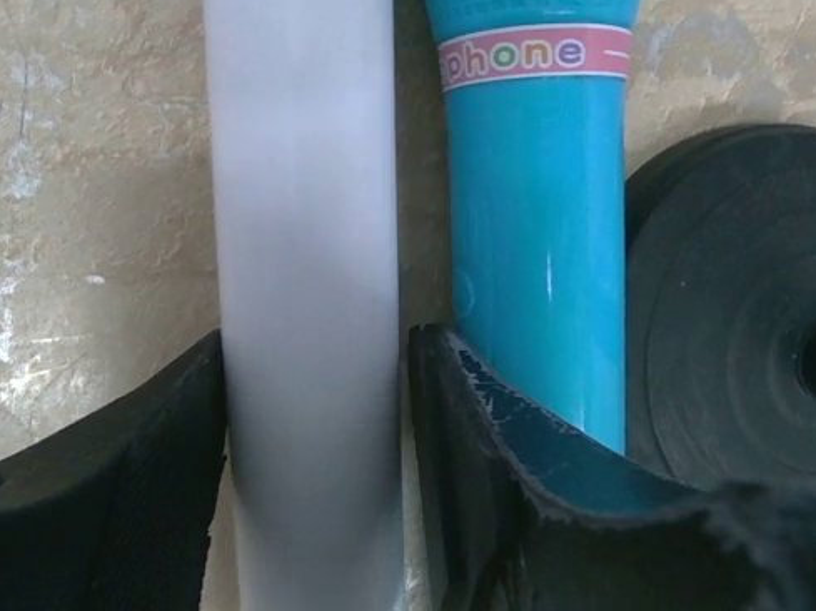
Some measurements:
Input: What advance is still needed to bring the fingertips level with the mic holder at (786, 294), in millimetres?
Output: 13 millimetres
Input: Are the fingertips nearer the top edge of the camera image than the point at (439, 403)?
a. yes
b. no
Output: a.
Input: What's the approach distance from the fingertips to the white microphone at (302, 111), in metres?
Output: 0.011 metres
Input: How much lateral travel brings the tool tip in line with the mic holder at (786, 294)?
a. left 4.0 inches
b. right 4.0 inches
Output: b.
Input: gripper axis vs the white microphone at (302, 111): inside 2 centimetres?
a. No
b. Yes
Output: a.
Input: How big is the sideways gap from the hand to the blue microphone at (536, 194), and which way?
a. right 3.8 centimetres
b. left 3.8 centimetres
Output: a.
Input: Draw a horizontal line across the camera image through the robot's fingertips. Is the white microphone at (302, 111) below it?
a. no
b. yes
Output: a.
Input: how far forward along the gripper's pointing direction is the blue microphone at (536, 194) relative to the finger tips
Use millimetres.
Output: 8 millimetres
